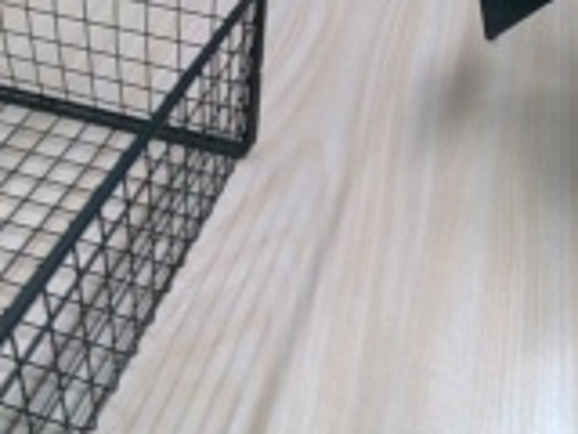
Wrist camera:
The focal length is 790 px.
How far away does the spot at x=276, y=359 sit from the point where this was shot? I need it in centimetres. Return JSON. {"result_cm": 24.5}
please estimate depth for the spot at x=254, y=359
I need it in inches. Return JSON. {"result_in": 9.6}
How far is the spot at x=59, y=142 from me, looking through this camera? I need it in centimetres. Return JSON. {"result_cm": 31.5}
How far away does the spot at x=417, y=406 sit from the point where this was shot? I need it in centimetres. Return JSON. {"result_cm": 23.6}
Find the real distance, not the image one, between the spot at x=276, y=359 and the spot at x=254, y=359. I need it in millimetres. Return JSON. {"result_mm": 7}
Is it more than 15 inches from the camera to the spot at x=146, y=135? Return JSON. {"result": false}
